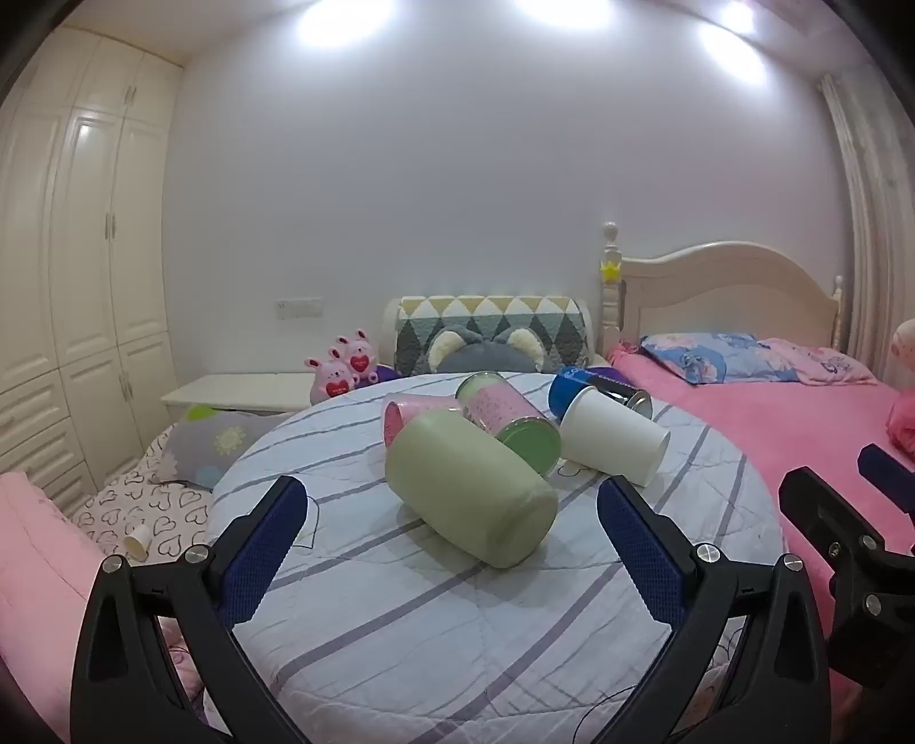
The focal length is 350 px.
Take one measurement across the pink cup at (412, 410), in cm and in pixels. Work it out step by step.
True span: about 6.9 cm
Opposite edges: (382, 424), (446, 396)
Span in the image = sqrt((446 - 382)^2 + (424 - 396)^2) = 70 px
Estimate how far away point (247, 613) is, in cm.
6.1
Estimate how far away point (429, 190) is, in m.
1.22
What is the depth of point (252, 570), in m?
0.07
